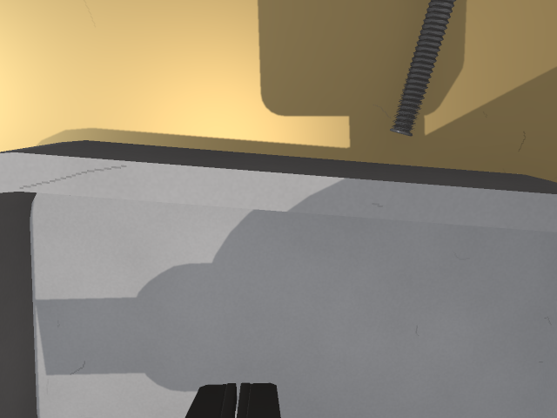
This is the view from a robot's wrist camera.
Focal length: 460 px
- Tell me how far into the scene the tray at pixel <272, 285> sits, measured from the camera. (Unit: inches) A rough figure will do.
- I'd say 5 in.
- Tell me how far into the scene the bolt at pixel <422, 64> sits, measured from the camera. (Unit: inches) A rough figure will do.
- I'd say 4 in.
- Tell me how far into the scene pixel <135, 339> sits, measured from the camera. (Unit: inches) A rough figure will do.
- I'd say 5 in.
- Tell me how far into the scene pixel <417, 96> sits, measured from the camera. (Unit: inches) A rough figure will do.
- I'd say 4 in.
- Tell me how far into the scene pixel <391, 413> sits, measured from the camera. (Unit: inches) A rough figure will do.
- I'd say 5 in.
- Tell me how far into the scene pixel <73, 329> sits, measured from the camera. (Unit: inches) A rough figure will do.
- I'd say 5 in.
